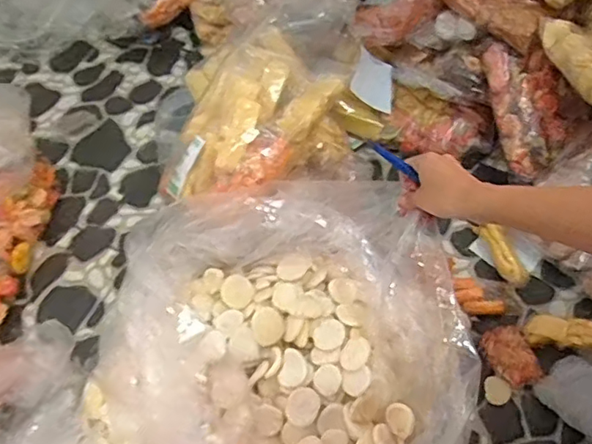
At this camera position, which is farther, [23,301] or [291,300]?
[23,301]

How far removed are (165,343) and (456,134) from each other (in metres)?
0.51

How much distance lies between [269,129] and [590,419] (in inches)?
20.69

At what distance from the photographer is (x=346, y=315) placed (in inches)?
24.09

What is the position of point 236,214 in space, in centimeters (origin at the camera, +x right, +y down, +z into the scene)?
(-6.3, -0.9, 64.2)

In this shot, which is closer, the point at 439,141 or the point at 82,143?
the point at 439,141

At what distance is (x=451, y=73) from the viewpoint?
2.581 feet

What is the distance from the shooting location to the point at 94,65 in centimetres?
110.8

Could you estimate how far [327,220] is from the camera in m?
0.64

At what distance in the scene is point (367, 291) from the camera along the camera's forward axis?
0.64 m

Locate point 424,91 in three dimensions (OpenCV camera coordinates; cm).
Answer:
(20.7, -21.0, 86.5)

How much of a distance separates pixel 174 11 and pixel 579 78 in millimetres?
754

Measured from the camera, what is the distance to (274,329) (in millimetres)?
616

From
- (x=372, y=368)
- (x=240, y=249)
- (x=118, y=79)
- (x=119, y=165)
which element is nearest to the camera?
(x=372, y=368)

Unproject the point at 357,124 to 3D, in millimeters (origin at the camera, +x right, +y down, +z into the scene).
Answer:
(98, -153, 859)

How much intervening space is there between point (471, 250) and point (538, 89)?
0.809 ft

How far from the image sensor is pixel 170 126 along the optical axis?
38.64 inches

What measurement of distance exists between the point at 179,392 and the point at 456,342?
0.27 meters

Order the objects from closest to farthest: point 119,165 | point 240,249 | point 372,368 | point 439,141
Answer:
point 372,368, point 240,249, point 439,141, point 119,165

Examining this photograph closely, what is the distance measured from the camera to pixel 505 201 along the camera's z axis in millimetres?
428

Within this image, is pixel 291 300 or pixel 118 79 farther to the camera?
pixel 118 79

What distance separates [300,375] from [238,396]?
6.7cm

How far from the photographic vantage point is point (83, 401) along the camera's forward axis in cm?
67.1
